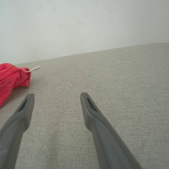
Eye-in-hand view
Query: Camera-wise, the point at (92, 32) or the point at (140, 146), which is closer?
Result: The point at (140, 146).
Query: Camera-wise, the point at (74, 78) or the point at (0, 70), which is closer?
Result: The point at (0, 70).
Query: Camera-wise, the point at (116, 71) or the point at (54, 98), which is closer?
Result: The point at (54, 98).
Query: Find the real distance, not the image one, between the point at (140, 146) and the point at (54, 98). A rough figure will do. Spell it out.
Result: Fifteen centimetres.
